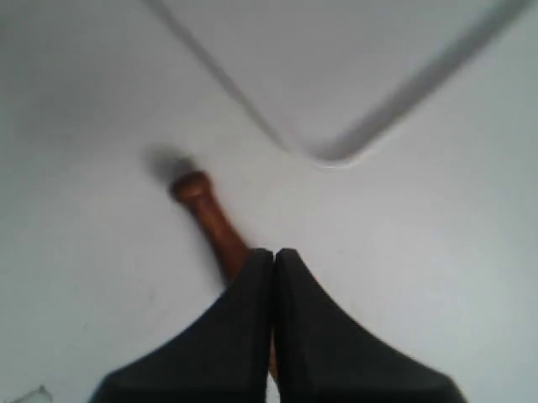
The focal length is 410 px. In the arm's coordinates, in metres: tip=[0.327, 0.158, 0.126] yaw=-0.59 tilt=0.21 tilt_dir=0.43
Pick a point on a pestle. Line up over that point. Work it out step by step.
Pestle: at (208, 217)
Where the gripper would land: (243, 202)
Offset right in the picture ≈ -0.020 m
Offset up in the picture ≈ -0.008 m
Picture right, in the arm's axes = (cos(yaw), sin(yaw)) = (cos(-0.59), sin(-0.59)) = (0.831, -0.556)
Picture up, in the arm's axes = (-sin(yaw), cos(yaw)) = (0.556, 0.831)
Move = offset right × picture right + offset up × picture up = -0.020 × (0.831, -0.556) + (-0.008) × (0.556, 0.831) = (-0.021, 0.004) m
Target = tip + move = (0.327, 0.158) + (-0.021, 0.004) = (0.306, 0.162) m
Length of the move = √((-0.021)² + 0.004²) = 0.021 m
Lined up already (within 0.02 m)? 0.021 ≥ 0.02, so no
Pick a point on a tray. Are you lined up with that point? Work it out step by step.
Tray: at (336, 154)
Where the gripper would land: (243, 202)
Offset right in the picture ≈ 0.056 m
Offset up in the picture ≈ 0.029 m
Picture right, in the arm's axes = (cos(yaw), sin(yaw)) = (cos(-0.59), sin(-0.59)) = (0.831, -0.556)
Picture up, in the arm's axes = (-sin(yaw), cos(yaw)) = (0.556, 0.831)
Move = offset right × picture right + offset up × picture up = 0.056 × (0.831, -0.556) + 0.029 × (0.556, 0.831) = (0.063, -0.007) m
Target = tip + move = (0.327, 0.158) + (0.063, -0.007) = (0.390, 0.151) m
Length of the move = √(0.063² + (-0.007)²) = 0.063 m
Lined up (within 0.02 m)? 0.063 ≥ 0.02, so no
